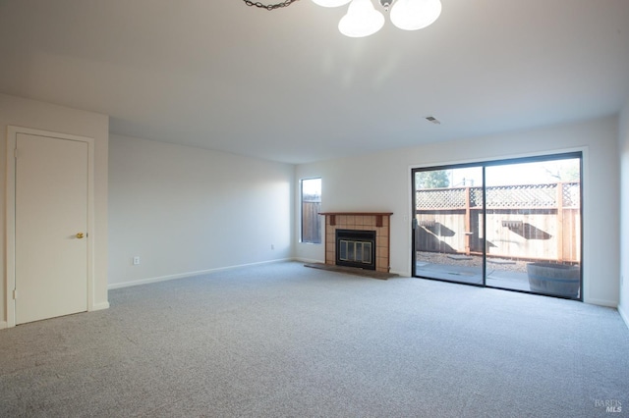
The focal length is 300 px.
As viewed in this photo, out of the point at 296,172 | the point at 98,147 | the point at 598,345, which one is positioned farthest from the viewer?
the point at 296,172

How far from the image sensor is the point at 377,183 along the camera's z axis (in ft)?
19.7

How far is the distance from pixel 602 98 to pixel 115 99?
5198 millimetres

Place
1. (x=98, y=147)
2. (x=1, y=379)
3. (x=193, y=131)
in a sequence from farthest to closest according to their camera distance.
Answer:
(x=193, y=131), (x=98, y=147), (x=1, y=379)

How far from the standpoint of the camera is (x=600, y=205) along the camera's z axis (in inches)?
152

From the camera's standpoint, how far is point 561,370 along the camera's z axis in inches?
87.8

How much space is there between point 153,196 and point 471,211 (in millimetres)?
5283

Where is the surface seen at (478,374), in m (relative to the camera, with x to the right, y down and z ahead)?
(1.18, 1.19, 2.17)

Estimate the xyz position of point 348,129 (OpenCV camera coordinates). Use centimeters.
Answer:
(49, -116, 438)

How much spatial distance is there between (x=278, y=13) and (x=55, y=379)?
2.89m

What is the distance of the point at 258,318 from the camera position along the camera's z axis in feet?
10.8

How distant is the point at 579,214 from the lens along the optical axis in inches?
160

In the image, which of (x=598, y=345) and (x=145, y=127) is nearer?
(x=598, y=345)

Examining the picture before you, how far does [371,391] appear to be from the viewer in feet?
6.45

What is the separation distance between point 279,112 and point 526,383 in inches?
134

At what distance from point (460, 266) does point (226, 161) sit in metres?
4.77

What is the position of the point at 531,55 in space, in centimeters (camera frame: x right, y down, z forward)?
(168, -119, 233)

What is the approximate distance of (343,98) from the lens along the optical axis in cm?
324

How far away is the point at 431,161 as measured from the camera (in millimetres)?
5293

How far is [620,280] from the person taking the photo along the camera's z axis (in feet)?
12.0

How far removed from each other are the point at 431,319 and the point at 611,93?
9.69 feet

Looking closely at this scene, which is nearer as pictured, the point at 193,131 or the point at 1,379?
the point at 1,379

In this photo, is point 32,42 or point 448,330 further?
point 448,330
